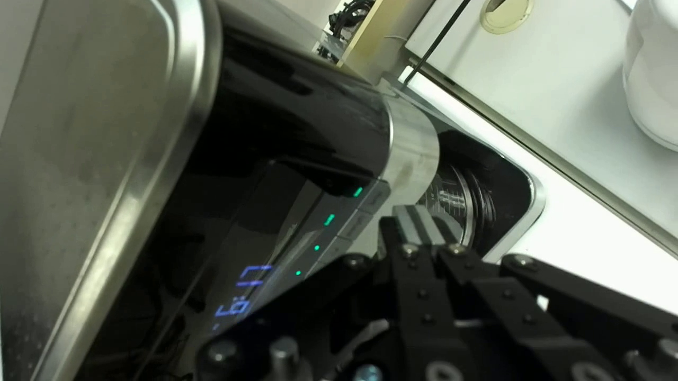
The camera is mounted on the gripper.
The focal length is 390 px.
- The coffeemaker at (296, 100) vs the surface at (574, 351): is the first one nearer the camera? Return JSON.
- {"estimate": false}
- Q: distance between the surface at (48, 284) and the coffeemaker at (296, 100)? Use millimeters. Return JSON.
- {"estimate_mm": 114}
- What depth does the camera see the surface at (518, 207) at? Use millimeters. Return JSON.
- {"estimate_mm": 334}
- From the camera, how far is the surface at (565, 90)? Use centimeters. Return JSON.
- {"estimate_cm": 50.7}
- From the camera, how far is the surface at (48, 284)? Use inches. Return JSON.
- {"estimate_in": 5.6}
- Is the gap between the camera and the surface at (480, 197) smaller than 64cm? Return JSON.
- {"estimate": true}
